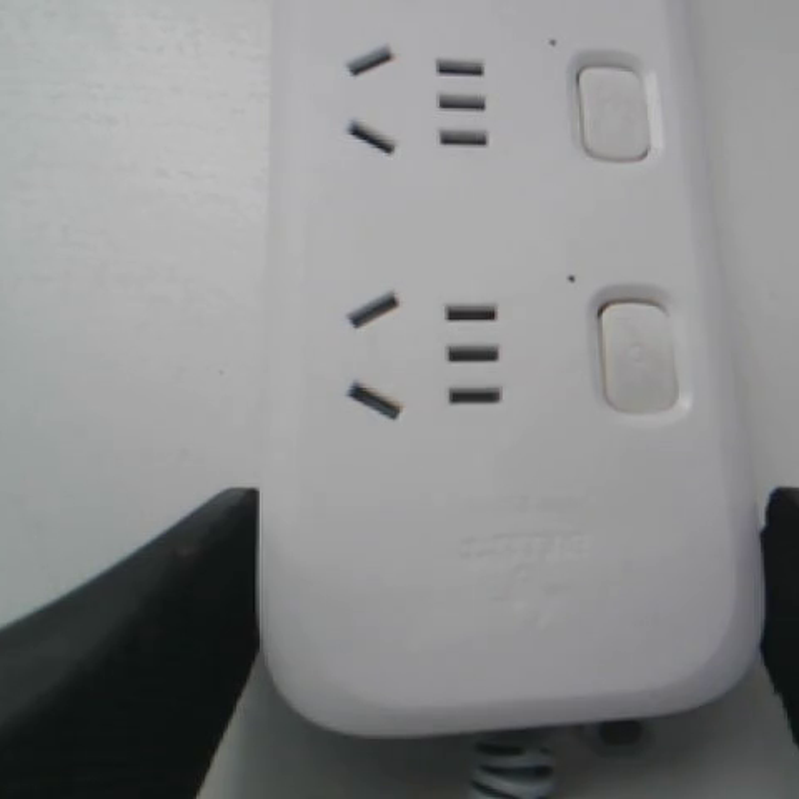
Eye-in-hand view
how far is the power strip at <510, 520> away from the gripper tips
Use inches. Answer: About 0.5 inches.
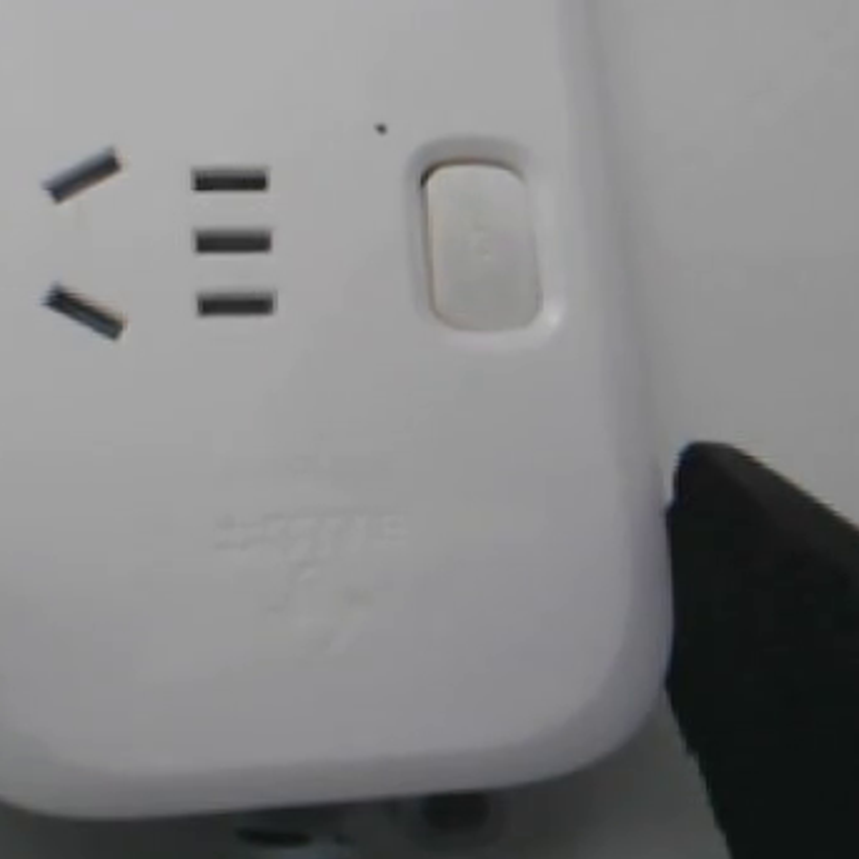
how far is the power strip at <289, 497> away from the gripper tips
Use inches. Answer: About 0.5 inches.
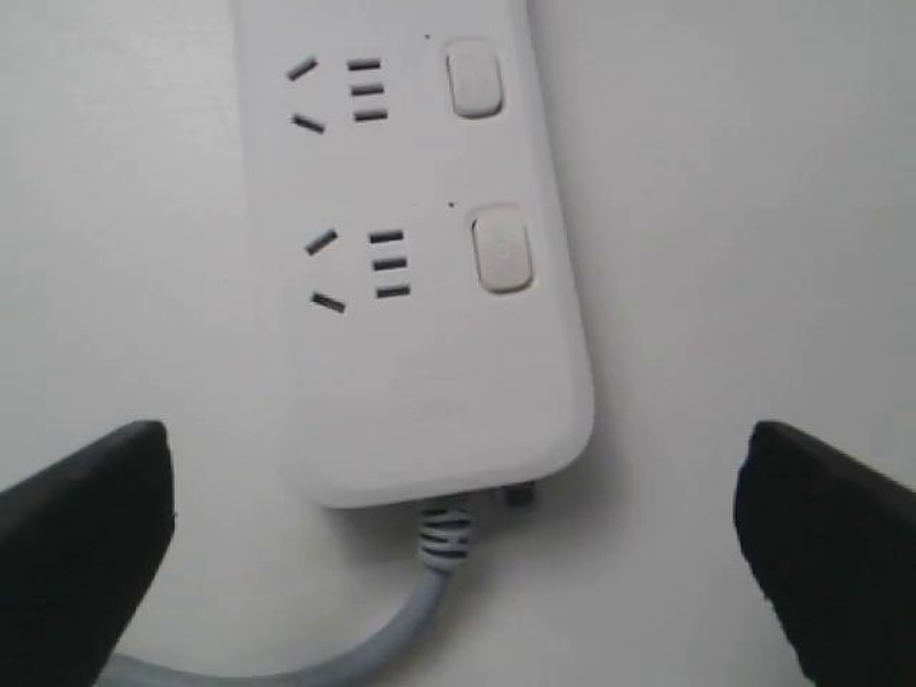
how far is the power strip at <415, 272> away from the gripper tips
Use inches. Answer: About 2.2 inches.
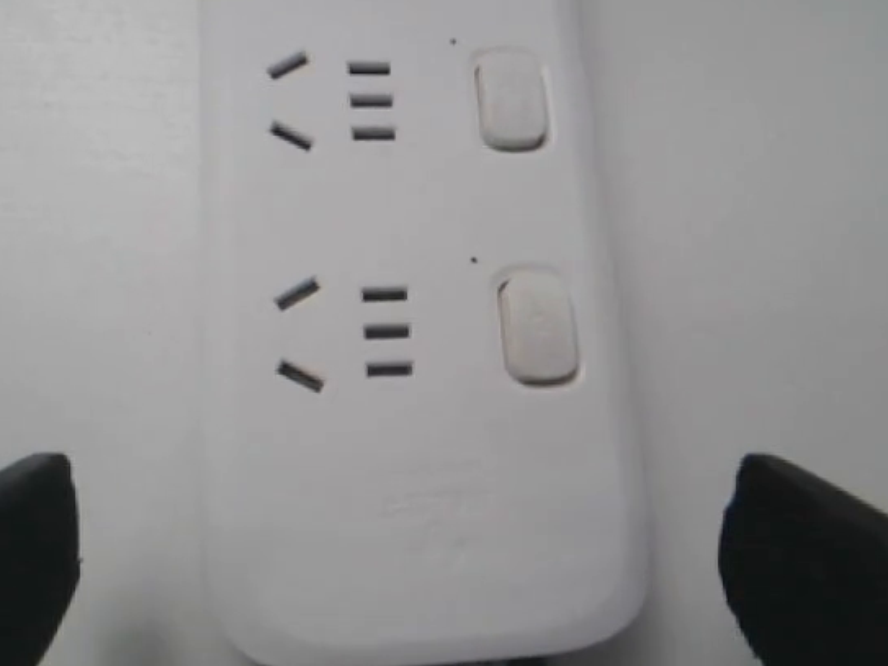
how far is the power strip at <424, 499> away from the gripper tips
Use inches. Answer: About 0.3 inches.
